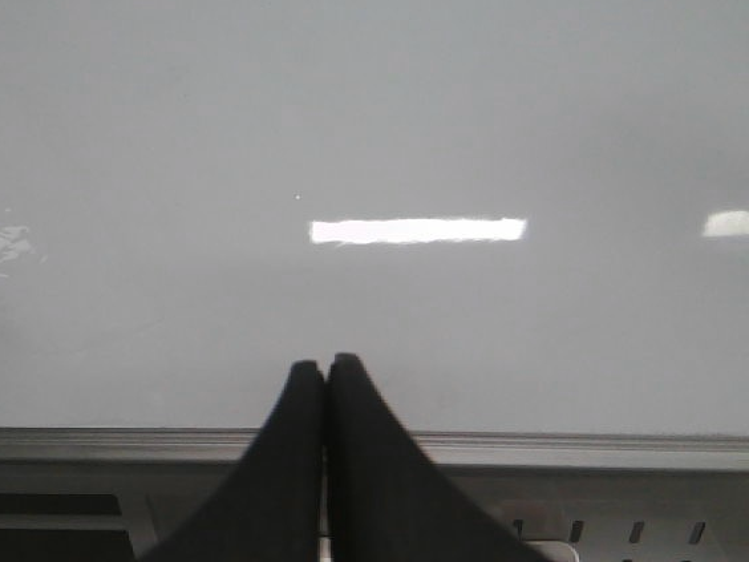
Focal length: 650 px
The distance from the gripper fingertips to the whiteboard at x=324, y=124 is what (inches)? No need to be exact.
10 inches.
